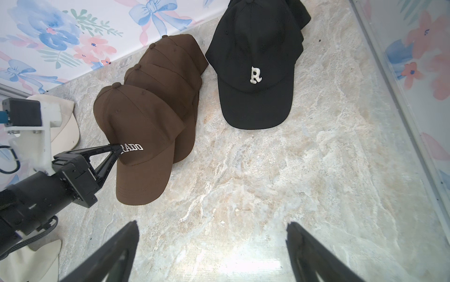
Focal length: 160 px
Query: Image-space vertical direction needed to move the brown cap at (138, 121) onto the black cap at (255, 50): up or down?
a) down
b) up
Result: b
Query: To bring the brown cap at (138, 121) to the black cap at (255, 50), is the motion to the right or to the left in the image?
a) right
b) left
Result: a
